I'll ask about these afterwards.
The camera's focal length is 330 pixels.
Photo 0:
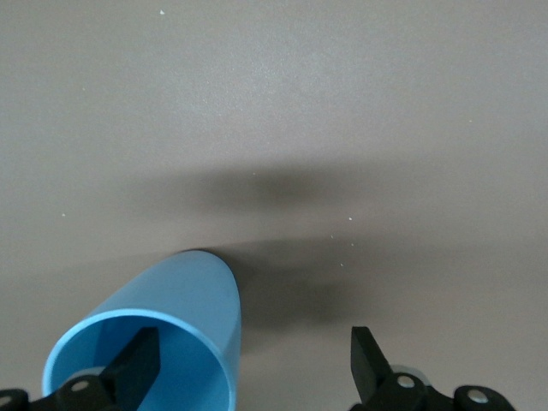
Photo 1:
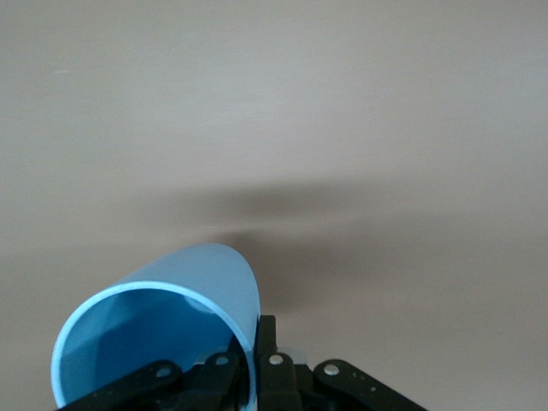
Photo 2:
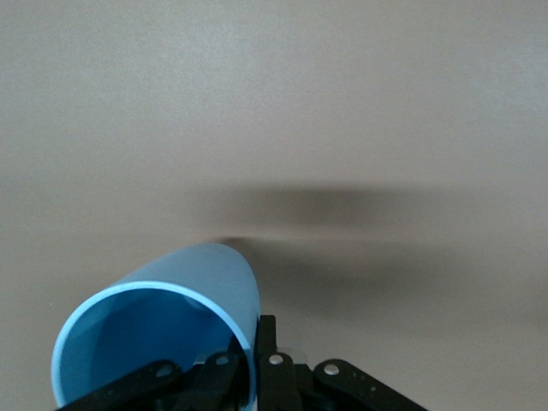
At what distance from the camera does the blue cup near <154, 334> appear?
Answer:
19.5 cm.
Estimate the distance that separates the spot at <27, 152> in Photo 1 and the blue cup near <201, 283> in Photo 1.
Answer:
23.7 cm.
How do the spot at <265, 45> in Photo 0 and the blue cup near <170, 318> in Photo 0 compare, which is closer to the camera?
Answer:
The blue cup near <170, 318> in Photo 0.
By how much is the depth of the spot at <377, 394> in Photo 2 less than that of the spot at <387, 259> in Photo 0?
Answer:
12.6 cm.
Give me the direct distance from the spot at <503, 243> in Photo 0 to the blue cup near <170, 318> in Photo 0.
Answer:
21.6 cm.
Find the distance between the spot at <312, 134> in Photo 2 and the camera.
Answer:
22.4 cm.
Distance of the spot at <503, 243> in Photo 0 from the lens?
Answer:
22.1 cm.
